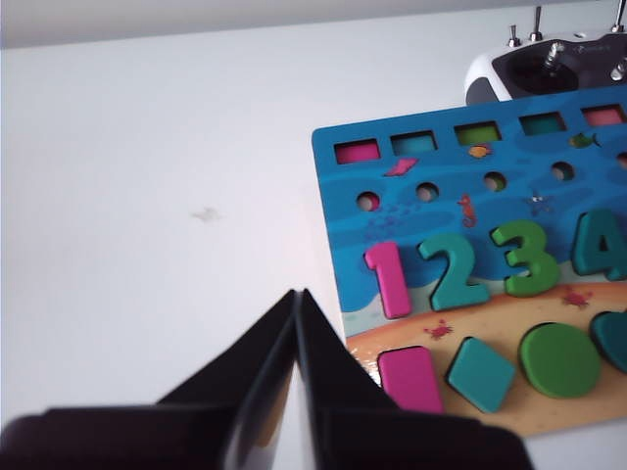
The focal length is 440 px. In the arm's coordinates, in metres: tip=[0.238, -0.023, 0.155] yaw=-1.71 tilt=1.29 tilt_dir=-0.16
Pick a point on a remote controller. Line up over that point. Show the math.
Remote controller: pixel (549, 67)
Going straight down, the gripper lands at: (305, 439)
Error right in the image ≈ 0.159 m
Error up in the image ≈ 0.226 m
Image right, in the arm's axes = (cos(yaw), sin(yaw)) = (cos(-1.71), sin(-1.71)) = (-0.139, -0.990)
Image up, in the arm's axes = (-sin(yaw), cos(yaw)) = (0.990, -0.139)
Move = error right * image right + error up * image up = 0.159 * (-0.139, -0.990) + 0.226 * (0.990, -0.139) = (0.202, -0.189) m
Goal = tip + move = (0.238, -0.023) + (0.202, -0.189) = (0.440, -0.212) m
Length of the move = sqrt(0.202^2 + (-0.189)^2) = 0.277 m
Lined up before the move (within 0.02 m)? 0.277 >= 0.02, so no
